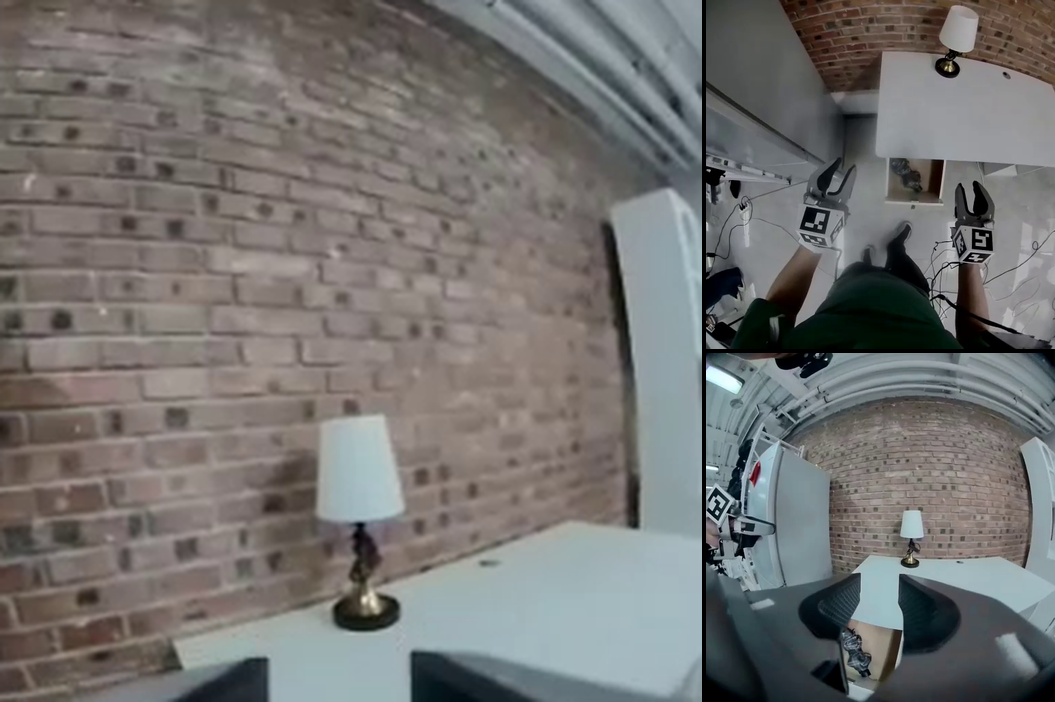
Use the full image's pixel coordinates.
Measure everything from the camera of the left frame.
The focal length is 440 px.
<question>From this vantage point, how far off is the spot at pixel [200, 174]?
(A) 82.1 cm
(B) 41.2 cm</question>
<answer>A</answer>
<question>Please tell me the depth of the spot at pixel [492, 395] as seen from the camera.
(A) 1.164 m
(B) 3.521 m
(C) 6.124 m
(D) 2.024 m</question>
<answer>A</answer>
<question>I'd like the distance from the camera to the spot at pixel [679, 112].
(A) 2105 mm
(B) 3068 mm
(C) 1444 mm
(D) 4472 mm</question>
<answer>A</answer>
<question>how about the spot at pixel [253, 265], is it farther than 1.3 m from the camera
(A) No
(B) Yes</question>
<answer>A</answer>
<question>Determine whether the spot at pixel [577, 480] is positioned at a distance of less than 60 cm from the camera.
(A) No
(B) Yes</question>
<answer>A</answer>
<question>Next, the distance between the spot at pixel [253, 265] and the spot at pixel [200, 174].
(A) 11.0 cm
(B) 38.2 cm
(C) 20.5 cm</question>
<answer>C</answer>
